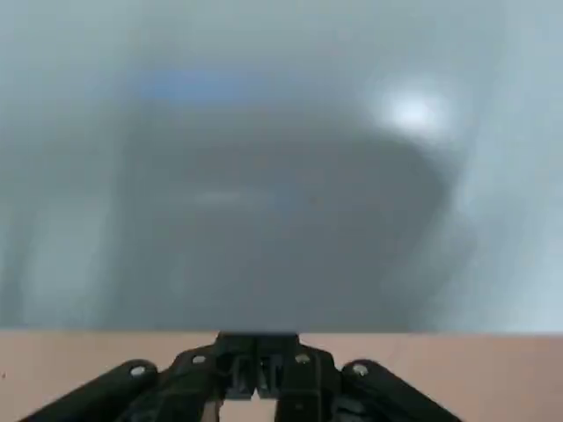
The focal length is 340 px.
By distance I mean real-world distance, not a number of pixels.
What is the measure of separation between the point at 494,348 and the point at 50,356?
58.3 centimetres

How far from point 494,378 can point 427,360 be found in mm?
85

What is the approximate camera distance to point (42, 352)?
464 millimetres

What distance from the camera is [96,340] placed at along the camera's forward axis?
0.46 meters

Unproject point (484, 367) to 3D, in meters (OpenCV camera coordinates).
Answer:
(0.248, 0.189, 0.418)

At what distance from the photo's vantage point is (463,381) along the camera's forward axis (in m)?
0.42

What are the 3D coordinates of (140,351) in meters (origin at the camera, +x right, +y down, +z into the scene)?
(-0.192, 0.183, 0.452)

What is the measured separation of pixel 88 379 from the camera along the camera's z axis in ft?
1.52

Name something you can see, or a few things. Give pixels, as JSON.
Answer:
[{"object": "gray panel", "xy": [281, 176]}]

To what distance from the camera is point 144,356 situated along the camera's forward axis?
1.485 ft

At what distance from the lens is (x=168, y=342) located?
447 mm

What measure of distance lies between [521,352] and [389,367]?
159 mm

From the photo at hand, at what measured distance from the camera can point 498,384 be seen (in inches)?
16.54

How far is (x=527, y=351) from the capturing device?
1.349 ft
